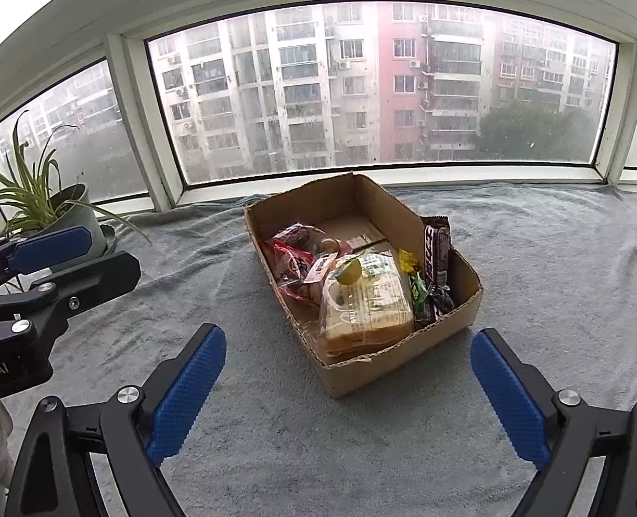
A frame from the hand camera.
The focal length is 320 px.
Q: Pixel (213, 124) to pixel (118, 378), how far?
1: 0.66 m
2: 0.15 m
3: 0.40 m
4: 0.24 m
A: 3
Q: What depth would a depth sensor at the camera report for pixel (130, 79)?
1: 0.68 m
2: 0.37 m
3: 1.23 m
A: 2
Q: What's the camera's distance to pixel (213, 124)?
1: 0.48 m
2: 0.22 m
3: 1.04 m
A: 1
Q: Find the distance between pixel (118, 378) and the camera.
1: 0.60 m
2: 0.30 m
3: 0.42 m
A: 2
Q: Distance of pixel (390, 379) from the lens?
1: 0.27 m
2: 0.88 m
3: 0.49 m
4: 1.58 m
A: 1
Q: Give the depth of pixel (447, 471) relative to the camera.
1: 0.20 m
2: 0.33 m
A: 1
